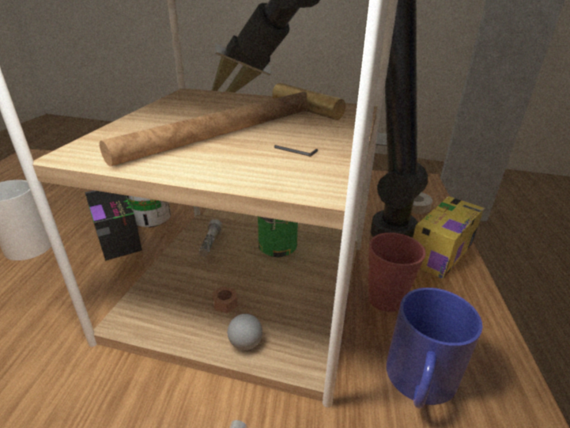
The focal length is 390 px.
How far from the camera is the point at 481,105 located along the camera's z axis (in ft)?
7.094

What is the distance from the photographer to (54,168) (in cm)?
36.5

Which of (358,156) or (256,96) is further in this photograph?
(256,96)

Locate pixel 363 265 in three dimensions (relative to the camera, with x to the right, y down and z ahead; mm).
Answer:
(132, 86, 653)

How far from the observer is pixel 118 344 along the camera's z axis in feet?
1.602

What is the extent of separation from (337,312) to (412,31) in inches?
16.85

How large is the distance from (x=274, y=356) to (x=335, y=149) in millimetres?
256

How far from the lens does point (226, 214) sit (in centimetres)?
78.4

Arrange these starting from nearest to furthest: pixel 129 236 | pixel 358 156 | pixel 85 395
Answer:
pixel 358 156 → pixel 85 395 → pixel 129 236

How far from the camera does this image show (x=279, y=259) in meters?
0.633

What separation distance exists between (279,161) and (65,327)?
1.261 ft

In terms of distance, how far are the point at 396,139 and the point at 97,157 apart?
17.26 inches

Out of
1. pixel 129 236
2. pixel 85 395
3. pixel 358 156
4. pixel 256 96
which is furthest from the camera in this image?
pixel 129 236

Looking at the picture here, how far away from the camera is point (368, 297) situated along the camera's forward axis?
0.581 meters

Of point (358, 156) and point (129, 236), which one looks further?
point (129, 236)

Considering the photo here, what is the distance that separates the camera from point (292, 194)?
1.080 feet

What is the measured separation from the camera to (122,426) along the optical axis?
0.412 metres

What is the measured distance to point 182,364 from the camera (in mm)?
474

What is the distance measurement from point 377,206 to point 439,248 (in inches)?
9.06

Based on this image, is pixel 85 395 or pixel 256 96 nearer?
pixel 85 395

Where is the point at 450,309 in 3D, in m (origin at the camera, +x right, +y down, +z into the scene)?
(0.196, 0.113, 0.459)

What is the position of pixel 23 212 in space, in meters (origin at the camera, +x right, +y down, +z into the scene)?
(-0.414, -0.002, 0.619)

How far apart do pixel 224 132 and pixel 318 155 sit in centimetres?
11.3
